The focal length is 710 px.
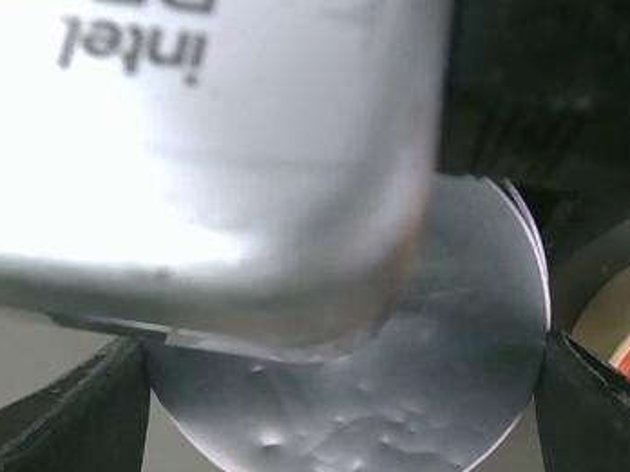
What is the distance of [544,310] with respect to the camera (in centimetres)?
13.6

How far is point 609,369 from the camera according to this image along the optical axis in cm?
11.5

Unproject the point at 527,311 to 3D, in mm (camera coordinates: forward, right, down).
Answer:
(136, 42, 15)

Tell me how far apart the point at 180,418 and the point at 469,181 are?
2.86 inches

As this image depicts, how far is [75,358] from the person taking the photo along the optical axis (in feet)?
0.719

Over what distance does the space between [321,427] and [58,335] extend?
0.111m

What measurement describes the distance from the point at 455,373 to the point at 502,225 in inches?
1.20

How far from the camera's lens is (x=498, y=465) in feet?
0.677

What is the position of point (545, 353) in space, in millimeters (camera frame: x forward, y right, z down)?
(132, 44, 23)

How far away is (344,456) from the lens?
0.457 ft

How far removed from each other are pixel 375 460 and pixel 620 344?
0.059 meters

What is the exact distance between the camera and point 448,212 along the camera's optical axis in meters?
0.135

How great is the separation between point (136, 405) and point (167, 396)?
0.038 feet

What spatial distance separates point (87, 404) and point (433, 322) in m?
0.065

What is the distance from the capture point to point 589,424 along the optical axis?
0.105 m

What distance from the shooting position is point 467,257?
136 mm

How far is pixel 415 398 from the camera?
0.138 meters

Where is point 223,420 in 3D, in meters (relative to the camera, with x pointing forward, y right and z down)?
(0.140, -0.018, 0.036)
